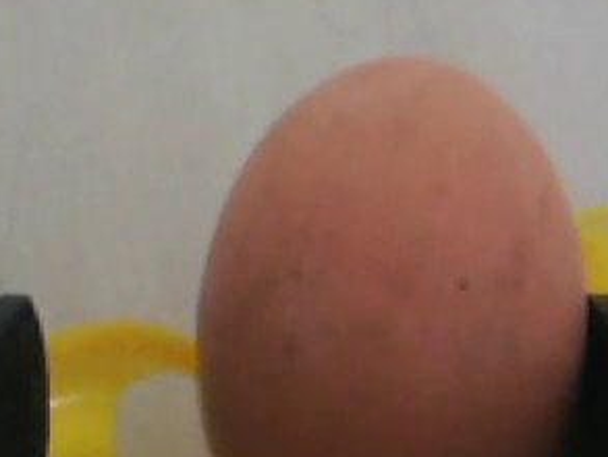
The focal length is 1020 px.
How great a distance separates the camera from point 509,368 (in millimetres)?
99

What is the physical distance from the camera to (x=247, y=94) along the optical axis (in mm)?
200

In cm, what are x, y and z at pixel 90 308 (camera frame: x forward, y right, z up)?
(17.8, -3.6, -1.3)

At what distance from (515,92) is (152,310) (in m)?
0.08

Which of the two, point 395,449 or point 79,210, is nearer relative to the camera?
point 395,449

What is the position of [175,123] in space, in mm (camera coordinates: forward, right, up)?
(197, -25, 20)

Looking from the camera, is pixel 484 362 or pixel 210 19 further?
pixel 210 19

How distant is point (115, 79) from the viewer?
8.00 inches

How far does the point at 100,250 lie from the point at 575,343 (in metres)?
0.10

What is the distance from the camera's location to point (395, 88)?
11.0 centimetres

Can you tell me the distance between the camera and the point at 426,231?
9.8cm

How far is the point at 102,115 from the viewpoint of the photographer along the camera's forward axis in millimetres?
199

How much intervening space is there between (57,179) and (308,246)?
0.10 m

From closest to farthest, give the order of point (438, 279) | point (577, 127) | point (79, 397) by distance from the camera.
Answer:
point (438, 279) → point (79, 397) → point (577, 127)

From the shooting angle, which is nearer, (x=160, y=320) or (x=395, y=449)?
(x=395, y=449)

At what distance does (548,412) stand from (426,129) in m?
0.03

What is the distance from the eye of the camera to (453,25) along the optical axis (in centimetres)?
20.7

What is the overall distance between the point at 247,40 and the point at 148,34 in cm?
2.1

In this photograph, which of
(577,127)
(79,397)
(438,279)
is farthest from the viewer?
(577,127)

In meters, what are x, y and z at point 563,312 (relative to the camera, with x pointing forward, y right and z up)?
(0.105, 0.026, -0.008)

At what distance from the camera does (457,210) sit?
0.10 meters

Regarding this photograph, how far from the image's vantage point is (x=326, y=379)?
0.318 ft

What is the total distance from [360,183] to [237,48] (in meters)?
0.11
